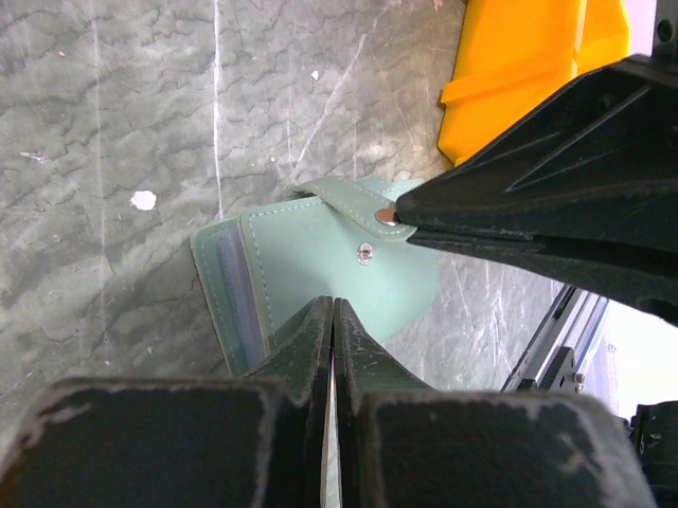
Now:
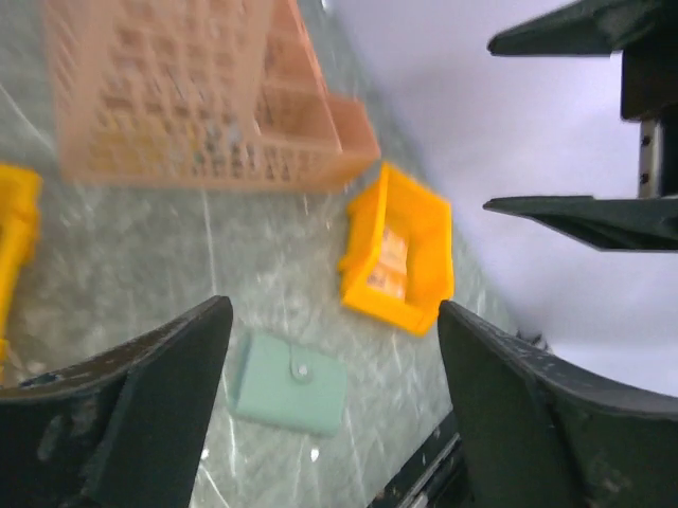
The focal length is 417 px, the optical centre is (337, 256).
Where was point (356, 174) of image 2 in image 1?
out of view
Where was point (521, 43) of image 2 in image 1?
moved
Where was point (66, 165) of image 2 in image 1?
out of view
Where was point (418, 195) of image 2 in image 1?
out of view
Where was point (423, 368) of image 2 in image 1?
[509, 291]
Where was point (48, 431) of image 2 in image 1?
on the gripper
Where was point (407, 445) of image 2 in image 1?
hidden
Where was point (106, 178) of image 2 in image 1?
out of view
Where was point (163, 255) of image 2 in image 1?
out of view
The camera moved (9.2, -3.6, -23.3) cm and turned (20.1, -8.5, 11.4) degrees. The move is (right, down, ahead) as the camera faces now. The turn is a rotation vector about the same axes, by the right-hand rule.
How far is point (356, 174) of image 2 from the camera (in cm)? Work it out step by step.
Same point in image 1: out of view, so can't triangulate
Depth by eye ≈ 52.1 cm
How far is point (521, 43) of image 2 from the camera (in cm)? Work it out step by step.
Same point in image 1: it moved, so can't triangulate
Depth by eye ≈ 20.7 cm
